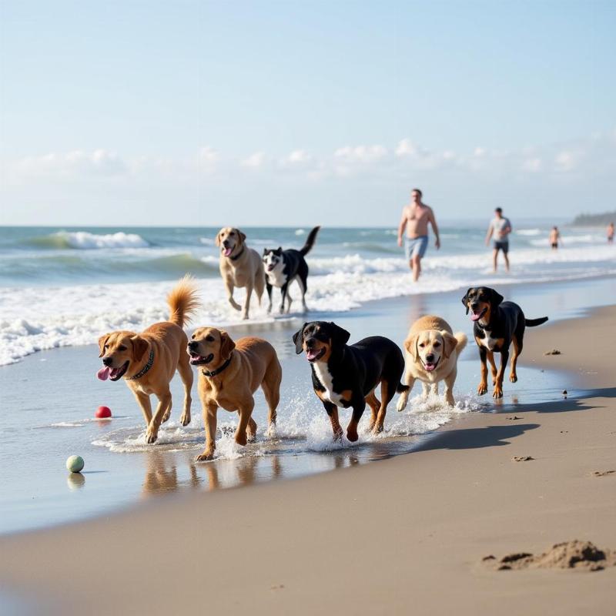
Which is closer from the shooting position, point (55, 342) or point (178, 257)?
point (55, 342)

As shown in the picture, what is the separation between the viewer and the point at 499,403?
296 inches

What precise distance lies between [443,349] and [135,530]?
11.3 feet

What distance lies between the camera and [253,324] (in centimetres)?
1395

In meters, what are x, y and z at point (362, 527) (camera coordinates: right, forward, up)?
(0.25, 4.17, -1.02)

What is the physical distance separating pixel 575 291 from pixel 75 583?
53.0 feet

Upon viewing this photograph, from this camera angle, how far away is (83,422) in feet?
23.4

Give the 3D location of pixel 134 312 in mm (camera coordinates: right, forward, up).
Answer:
(-2872, 14836, -70)

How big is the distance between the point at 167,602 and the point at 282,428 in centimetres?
331

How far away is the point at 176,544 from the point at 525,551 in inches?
60.8

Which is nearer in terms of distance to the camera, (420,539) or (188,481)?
(420,539)

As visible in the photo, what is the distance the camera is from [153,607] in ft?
11.0

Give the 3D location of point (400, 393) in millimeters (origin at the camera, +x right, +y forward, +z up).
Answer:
(764, 7445, -713)

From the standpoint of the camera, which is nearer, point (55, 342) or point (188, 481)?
point (188, 481)

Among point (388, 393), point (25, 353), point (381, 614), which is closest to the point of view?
point (381, 614)

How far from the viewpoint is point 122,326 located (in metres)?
13.7

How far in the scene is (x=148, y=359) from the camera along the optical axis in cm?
655

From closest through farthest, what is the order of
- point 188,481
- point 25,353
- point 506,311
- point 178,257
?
1. point 188,481
2. point 506,311
3. point 25,353
4. point 178,257

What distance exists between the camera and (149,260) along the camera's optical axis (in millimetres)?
31172

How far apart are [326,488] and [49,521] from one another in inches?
58.1

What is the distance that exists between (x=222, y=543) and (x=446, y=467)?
1.79 metres

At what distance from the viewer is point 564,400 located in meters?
7.36

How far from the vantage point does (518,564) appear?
3467 mm
